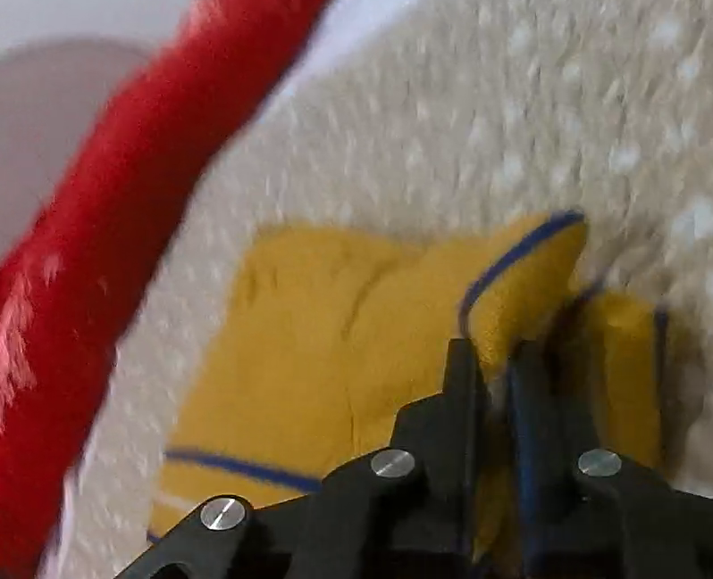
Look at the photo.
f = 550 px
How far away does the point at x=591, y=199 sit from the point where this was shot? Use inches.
7.0 in.
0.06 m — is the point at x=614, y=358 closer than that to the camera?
Nope.
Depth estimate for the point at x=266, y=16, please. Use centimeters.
77.4 cm.
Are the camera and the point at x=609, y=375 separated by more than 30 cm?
Nope.
